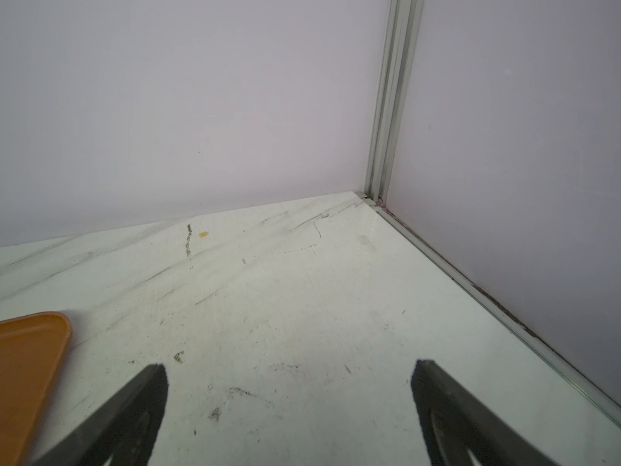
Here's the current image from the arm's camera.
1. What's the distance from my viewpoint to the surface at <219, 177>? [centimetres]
39.7 cm
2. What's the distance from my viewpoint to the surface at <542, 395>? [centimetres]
20.7 cm
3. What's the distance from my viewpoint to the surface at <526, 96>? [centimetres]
27.1 cm
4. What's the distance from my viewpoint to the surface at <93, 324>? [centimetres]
22.4 cm
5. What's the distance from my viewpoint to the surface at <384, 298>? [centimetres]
27.2 cm
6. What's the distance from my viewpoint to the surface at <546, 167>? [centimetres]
26.9 cm
